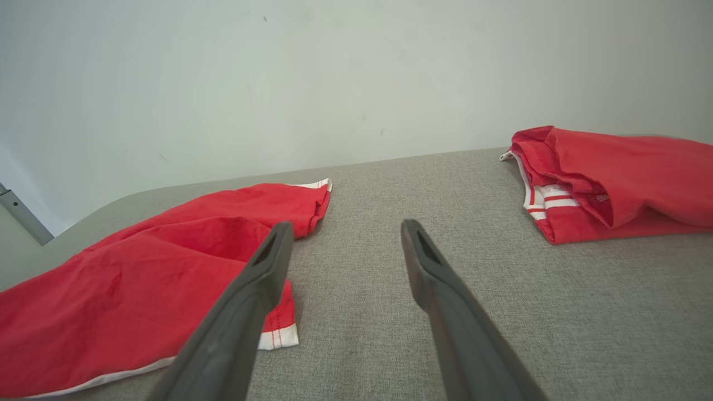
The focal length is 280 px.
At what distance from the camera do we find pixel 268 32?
0.50 meters

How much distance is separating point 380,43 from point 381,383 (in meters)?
0.50

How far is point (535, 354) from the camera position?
0.501ft

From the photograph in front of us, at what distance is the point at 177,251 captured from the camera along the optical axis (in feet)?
0.70

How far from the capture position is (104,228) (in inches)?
15.96

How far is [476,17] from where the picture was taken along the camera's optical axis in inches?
17.28

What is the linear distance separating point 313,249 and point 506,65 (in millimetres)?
456

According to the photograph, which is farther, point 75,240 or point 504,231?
point 75,240

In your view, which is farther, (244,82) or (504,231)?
(244,82)

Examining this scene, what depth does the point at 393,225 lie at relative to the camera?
26.5 centimetres

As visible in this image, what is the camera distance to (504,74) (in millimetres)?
473

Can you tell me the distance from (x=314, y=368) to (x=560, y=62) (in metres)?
0.57

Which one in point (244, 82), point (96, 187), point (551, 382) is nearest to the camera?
point (551, 382)

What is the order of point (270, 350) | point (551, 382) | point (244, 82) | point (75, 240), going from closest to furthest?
point (551, 382) < point (270, 350) < point (75, 240) < point (244, 82)

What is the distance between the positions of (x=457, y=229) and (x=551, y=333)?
0.342ft

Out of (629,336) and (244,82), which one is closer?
(629,336)

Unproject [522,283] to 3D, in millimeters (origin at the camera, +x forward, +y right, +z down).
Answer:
(190, 116, 59)

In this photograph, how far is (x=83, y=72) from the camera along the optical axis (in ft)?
1.97

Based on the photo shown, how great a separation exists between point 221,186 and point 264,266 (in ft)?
1.38

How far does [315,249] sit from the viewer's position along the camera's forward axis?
0.26 meters

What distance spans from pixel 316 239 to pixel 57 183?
1023 mm

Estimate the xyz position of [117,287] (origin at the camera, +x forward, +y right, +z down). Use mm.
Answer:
(207, -185, 69)

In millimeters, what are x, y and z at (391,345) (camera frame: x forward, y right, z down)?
(173, 23, 93)
